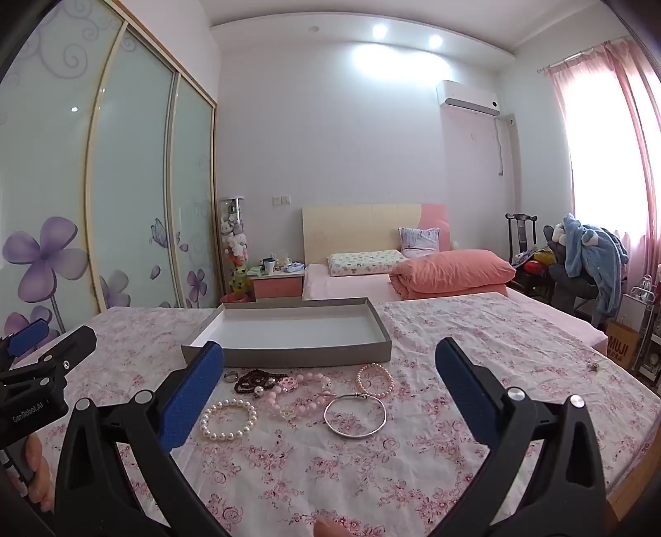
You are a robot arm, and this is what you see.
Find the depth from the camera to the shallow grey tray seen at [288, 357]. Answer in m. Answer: 0.340 m.
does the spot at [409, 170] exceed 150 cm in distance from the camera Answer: Yes.
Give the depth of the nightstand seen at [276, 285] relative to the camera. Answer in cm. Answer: 216.0 cm.
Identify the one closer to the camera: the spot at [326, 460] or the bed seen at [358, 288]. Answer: The spot at [326, 460].
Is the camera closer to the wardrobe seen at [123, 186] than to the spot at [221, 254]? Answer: Yes.
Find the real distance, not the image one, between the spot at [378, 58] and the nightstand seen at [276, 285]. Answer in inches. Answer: 106.0 in.
